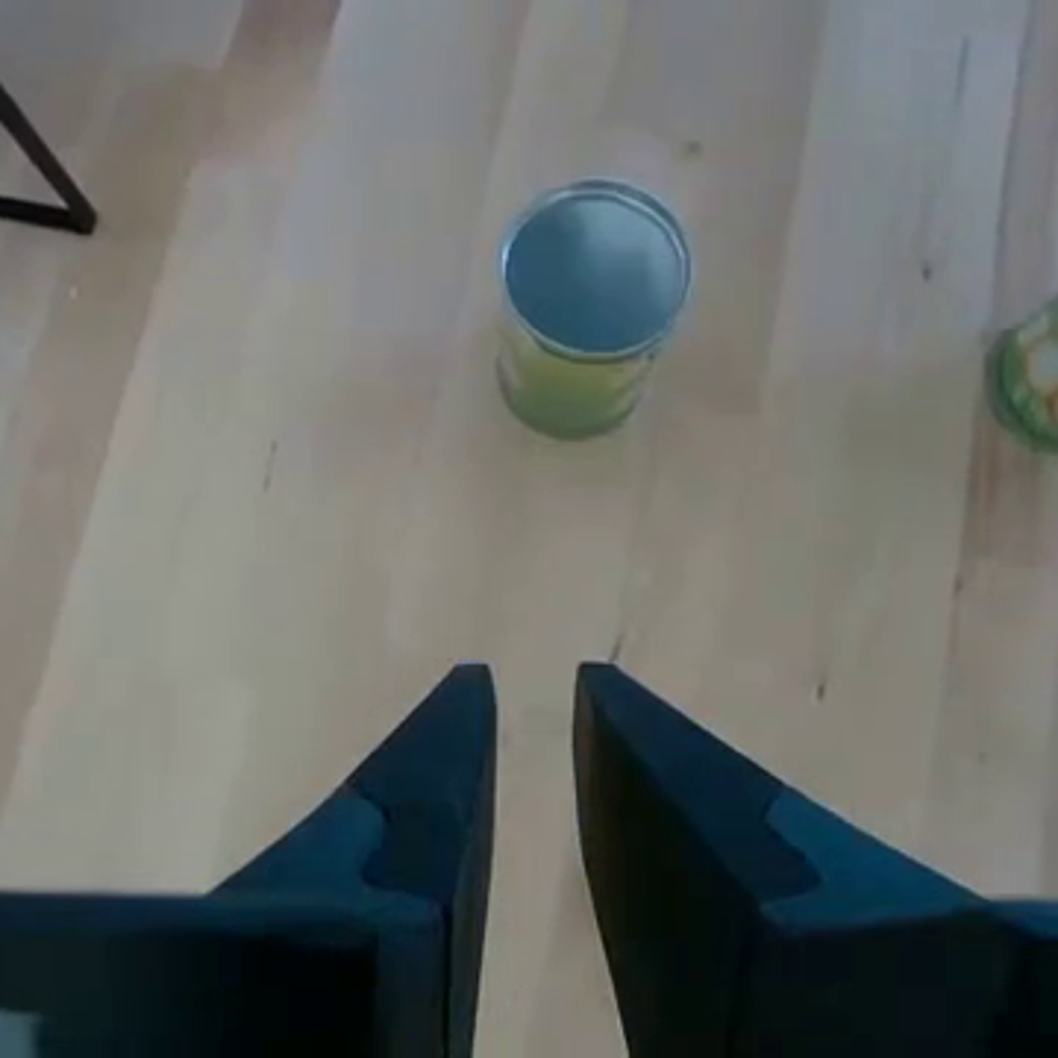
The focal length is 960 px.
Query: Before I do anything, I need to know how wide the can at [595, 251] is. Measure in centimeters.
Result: Roughly 6.1 cm.
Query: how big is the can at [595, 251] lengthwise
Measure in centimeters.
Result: Roughly 10.6 cm at its longest.
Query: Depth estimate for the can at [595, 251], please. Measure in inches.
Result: I'd estimate 13.3 in.
